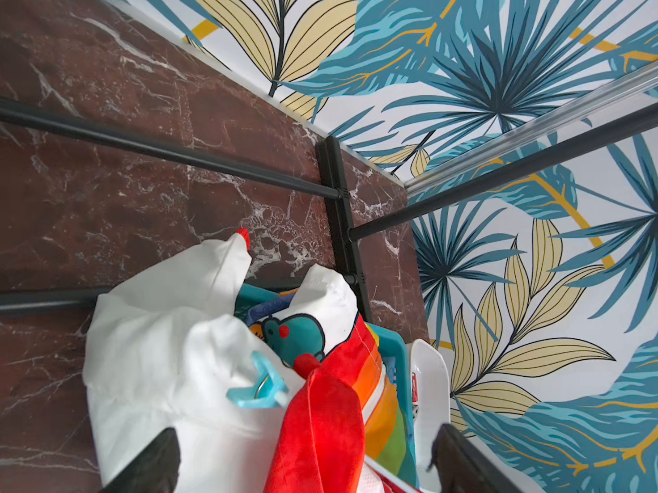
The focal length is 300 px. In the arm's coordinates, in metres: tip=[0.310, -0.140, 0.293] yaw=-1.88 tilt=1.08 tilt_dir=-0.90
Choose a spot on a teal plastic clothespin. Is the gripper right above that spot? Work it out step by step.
Teal plastic clothespin: at (268, 393)
Spot straight below the gripper: (136, 412)
Offset right in the image ~ 0.060 m
Offset up in the image ~ 0.010 m
Image right, in the arm's axes = (cos(yaw), sin(yaw)) = (cos(-1.88), sin(-1.88)) = (-0.304, -0.953)
Image up, in the arm's axes = (-sin(yaw), cos(yaw)) = (0.953, -0.304)
Move = offset right * image right + offset up * image up = 0.060 * (-0.304, -0.953) + 0.010 * (0.953, -0.304) = (-0.009, -0.060) m
New position = tip + move = (0.310, -0.140) + (-0.009, -0.060) = (0.301, -0.200) m
Distance to move = sqrt((-0.009)**2 + (-0.060)**2) = 0.061 m
Lined up (within 0.02 m)? 0.061 >= 0.02, so no
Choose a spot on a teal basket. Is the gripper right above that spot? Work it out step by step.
Teal basket: at (393, 349)
Spot straight below the gripper: (136, 412)
Offset right in the image ~ 0.377 m
Offset up in the image ~ 0.067 m
Image right, in the arm's axes = (cos(yaw), sin(yaw)) = (cos(-1.88), sin(-1.88)) = (-0.304, -0.953)
Image up, in the arm's axes = (-sin(yaw), cos(yaw)) = (0.953, -0.304)
Move = offset right * image right + offset up * image up = 0.377 * (-0.304, -0.953) + 0.067 * (0.953, -0.304) = (-0.051, -0.380) m
New position = tip + move = (0.310, -0.140) + (-0.051, -0.380) = (0.259, -0.520) m
Distance to move = sqrt((-0.051)**2 + (-0.380)**2) = 0.383 m
Lined up (within 0.02 m)? 0.383 >= 0.02, so no
